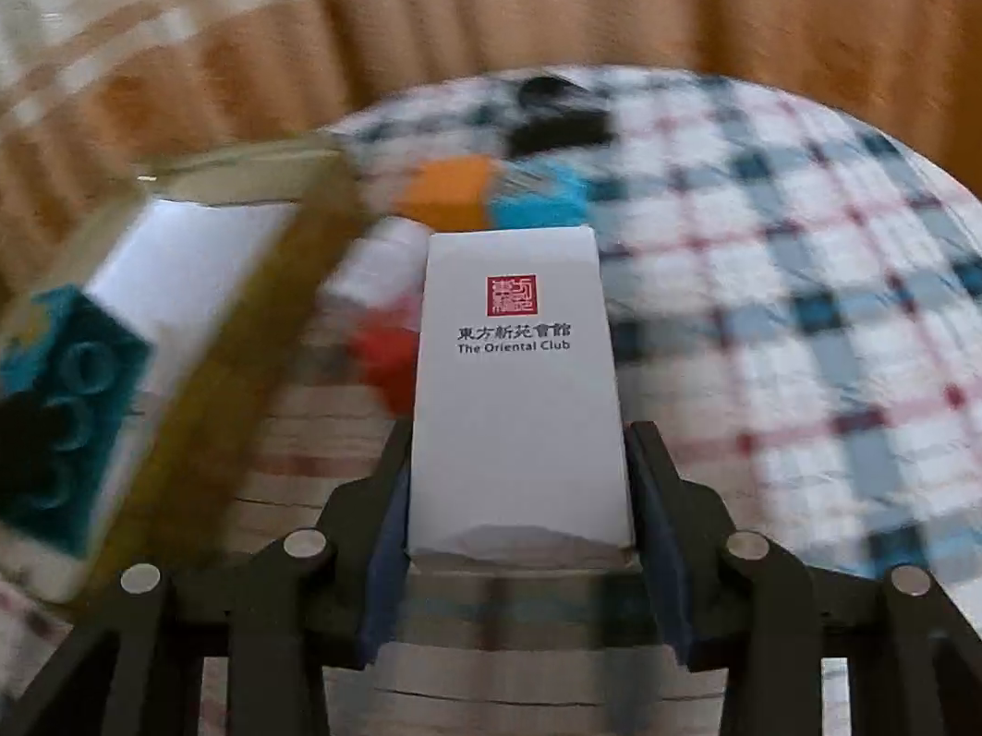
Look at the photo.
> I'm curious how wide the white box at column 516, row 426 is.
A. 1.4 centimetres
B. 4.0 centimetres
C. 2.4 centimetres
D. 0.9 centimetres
B.
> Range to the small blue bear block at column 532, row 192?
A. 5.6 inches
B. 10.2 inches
B.
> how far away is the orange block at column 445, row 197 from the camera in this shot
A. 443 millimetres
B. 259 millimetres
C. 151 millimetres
B.
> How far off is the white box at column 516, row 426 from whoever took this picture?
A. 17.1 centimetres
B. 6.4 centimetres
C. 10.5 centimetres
C.
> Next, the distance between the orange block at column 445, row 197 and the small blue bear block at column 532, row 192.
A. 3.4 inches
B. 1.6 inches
B.
